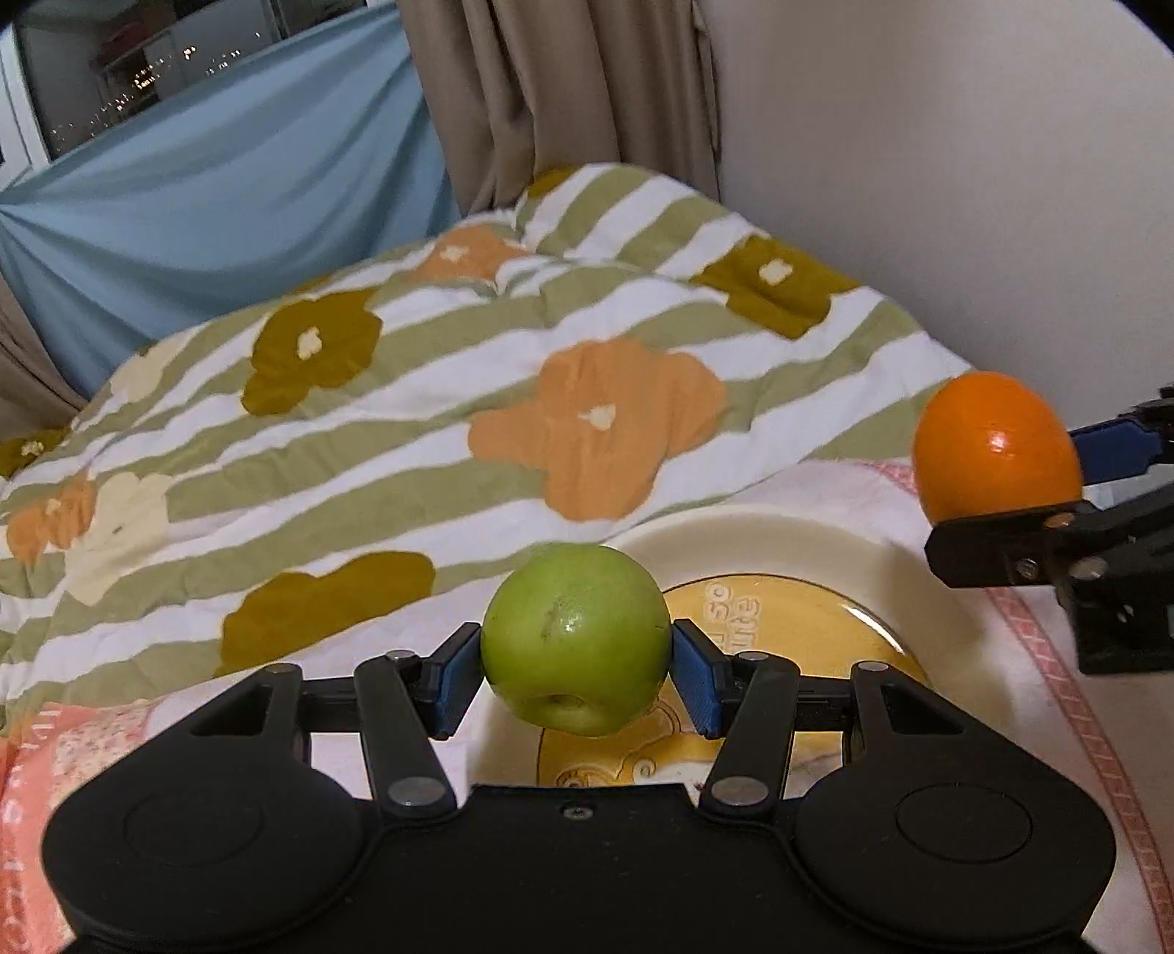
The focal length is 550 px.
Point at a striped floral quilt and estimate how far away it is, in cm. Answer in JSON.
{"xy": [601, 356], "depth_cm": 63.9}
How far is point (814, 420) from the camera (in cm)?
52.9
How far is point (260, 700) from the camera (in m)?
0.085
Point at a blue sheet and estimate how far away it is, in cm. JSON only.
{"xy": [299, 164], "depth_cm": 95.3}
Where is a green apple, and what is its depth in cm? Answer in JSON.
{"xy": [577, 637], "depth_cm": 12.4}
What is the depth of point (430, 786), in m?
0.063
